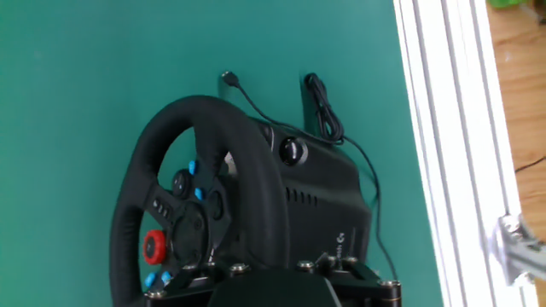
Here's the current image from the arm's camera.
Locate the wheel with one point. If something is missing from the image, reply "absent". (x=223, y=196)
